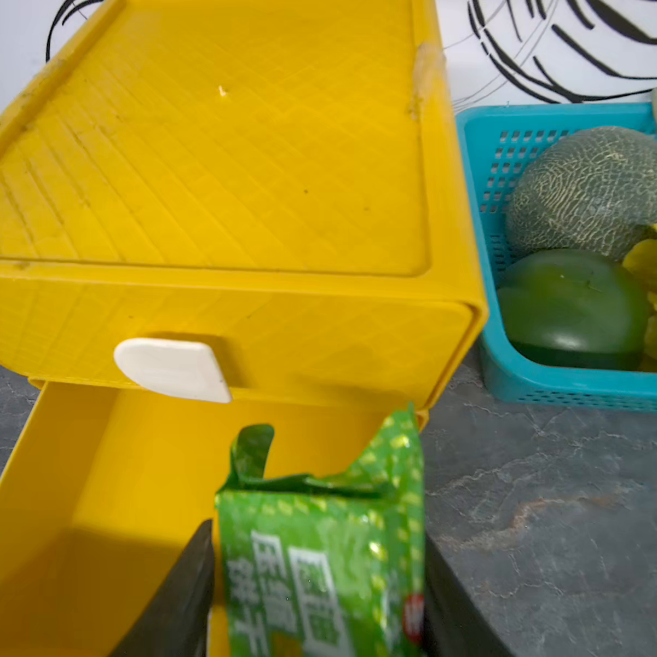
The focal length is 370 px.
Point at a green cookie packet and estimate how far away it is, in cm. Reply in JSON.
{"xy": [321, 541], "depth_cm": 6.3}
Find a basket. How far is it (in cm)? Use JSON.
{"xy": [507, 135], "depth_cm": 34.3}
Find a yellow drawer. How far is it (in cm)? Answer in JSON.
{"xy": [215, 183], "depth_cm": 12.4}
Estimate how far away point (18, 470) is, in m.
0.171
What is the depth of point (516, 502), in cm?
26.7
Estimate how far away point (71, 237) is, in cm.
11.5
